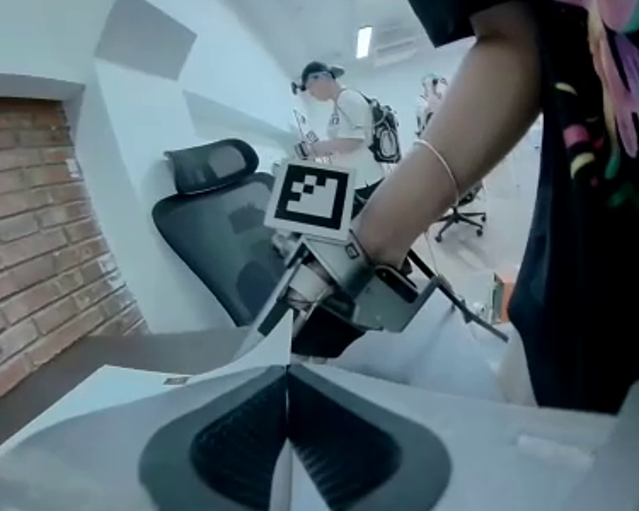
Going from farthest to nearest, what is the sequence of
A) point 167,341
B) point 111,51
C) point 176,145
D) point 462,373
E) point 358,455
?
point 176,145 → point 111,51 → point 167,341 → point 462,373 → point 358,455

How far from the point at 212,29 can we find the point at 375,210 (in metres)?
1.81

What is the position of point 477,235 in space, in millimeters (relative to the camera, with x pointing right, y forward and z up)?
(1274, 1947, 139)

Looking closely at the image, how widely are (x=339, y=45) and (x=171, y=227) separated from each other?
4.06 m

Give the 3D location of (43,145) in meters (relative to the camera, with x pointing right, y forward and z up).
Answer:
(-0.730, 0.412, 0.288)

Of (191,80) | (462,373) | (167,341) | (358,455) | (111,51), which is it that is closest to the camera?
(358,455)

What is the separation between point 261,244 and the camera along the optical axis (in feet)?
2.73

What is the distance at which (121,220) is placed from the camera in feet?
1.89

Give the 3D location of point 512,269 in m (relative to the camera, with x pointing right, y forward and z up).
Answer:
(0.817, 0.991, -0.072)

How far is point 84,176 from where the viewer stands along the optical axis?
539mm

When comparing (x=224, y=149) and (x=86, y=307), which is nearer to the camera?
(x=86, y=307)

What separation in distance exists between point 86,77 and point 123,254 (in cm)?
53.3

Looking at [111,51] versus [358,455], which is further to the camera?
[111,51]

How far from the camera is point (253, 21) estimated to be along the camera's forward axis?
79.08 inches

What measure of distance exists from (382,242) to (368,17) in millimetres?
4018

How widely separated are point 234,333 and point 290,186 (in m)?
0.29

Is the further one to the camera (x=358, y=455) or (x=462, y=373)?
(x=462, y=373)

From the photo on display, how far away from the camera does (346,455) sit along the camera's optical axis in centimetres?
7.6

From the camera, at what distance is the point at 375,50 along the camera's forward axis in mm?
3207

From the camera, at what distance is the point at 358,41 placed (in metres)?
3.06

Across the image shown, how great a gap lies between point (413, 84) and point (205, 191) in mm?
3885

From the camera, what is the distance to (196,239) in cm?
64.4

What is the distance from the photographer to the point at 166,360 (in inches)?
13.85
